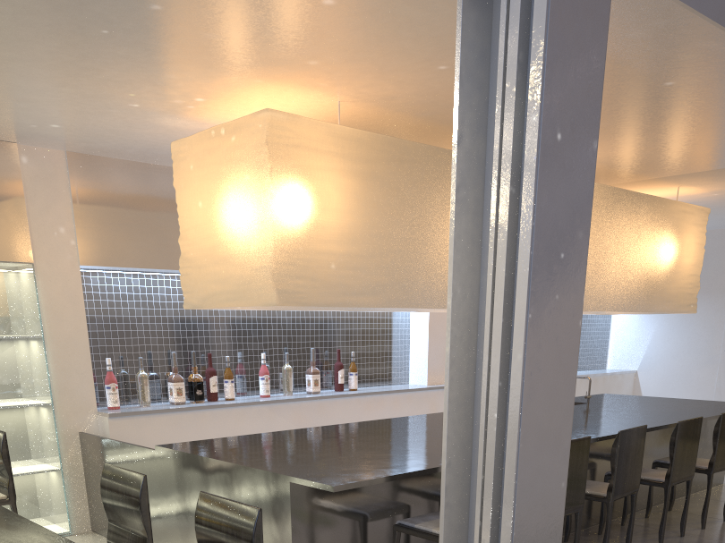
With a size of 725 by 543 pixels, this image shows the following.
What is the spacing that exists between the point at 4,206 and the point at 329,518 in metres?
1.47

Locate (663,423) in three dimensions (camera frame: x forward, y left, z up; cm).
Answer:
(264, -107, -50)

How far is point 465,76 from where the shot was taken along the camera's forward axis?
130cm

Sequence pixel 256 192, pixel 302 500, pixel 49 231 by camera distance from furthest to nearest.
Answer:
pixel 49 231
pixel 256 192
pixel 302 500

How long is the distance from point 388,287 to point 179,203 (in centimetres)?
61

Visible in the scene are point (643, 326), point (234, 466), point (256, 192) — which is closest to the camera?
point (234, 466)

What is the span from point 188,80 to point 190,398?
1.31m

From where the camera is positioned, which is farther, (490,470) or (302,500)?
(302,500)

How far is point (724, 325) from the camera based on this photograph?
183 inches

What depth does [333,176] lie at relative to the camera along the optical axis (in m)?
2.08

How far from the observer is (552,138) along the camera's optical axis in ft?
3.92

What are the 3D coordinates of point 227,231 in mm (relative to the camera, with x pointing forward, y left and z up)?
(2072, 341, 91)

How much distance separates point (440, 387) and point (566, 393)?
8.22ft

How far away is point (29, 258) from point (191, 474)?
960mm

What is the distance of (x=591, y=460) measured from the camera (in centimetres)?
258

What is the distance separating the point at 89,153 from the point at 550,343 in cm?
196

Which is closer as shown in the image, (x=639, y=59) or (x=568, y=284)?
(x=568, y=284)

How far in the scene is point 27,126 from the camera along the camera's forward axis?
2381mm

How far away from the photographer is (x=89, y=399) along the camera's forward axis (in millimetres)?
2615

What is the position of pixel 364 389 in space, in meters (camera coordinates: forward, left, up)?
(3.54, -0.01, -0.51)

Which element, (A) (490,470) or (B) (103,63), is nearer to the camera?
(A) (490,470)

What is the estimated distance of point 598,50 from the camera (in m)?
1.27

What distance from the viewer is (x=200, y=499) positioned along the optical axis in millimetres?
1313
